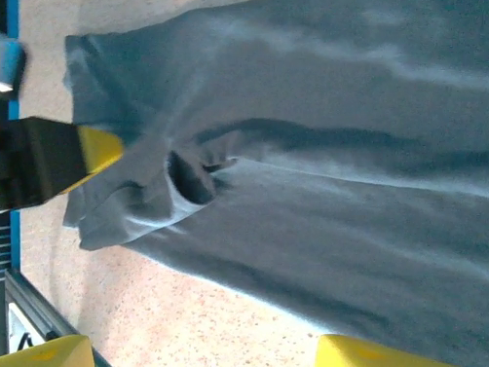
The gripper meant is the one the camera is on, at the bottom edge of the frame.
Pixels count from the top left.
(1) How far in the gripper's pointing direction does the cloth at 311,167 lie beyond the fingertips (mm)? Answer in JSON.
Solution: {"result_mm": 161}
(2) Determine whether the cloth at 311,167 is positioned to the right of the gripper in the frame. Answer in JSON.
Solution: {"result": true}
